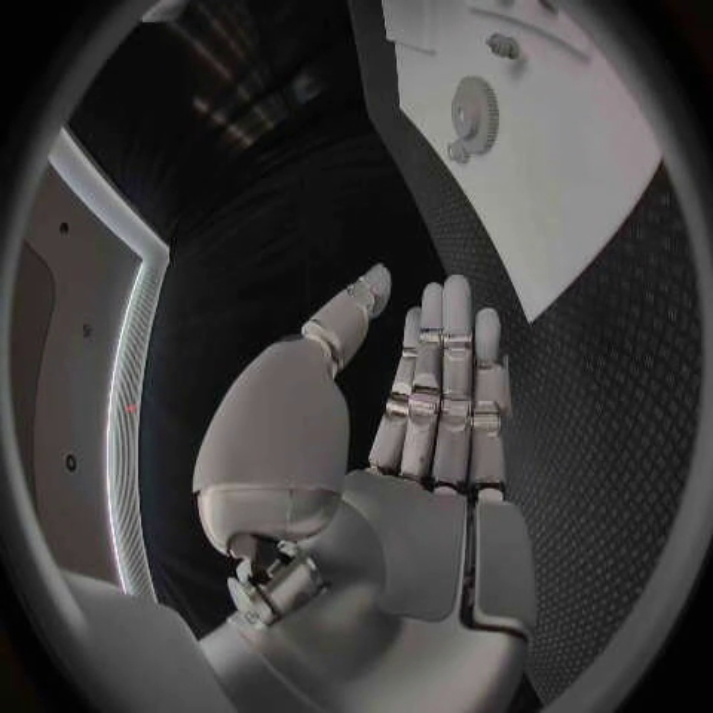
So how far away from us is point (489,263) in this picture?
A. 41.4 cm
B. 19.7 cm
B
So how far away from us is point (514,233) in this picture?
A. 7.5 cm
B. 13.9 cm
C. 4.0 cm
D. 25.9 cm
B
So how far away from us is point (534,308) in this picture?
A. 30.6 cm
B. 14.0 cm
B
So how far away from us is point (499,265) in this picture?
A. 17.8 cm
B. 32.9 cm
A
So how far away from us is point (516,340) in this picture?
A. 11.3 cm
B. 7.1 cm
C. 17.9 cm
C
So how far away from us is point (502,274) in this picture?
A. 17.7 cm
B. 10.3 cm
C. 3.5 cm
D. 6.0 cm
A
